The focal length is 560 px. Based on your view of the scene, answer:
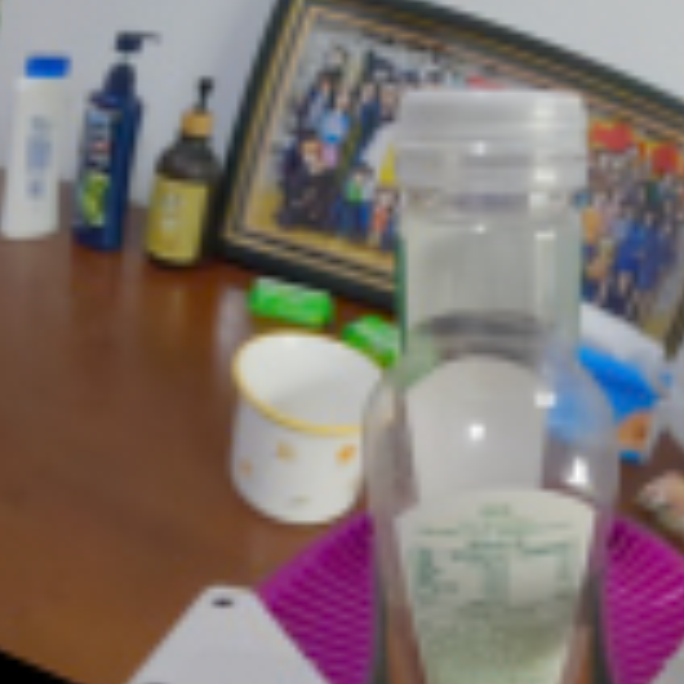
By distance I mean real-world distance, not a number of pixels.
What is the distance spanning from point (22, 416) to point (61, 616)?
16.2cm

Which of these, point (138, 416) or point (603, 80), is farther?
point (603, 80)

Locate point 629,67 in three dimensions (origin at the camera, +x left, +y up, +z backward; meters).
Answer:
(-0.336, 0.338, -0.565)

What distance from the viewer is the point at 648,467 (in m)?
0.481

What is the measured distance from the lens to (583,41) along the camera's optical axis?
1.848 ft

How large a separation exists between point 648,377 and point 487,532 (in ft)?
1.453

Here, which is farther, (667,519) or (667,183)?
(667,183)

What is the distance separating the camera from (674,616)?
8.0 cm

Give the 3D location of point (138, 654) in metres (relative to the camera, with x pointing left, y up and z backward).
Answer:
(0.115, -0.158, -0.239)

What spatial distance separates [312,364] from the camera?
0.377m

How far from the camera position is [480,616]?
0.108 m

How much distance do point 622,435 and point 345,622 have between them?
1.561 ft

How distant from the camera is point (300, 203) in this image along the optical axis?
624mm

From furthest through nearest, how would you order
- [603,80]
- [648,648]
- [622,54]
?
[622,54]
[603,80]
[648,648]

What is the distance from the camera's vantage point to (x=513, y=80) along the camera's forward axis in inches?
21.80

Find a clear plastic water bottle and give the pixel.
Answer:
(493,416)

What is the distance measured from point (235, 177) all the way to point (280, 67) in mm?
132

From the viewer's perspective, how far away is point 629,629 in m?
0.081

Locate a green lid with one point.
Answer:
(300, 312)

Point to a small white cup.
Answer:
[306, 422]
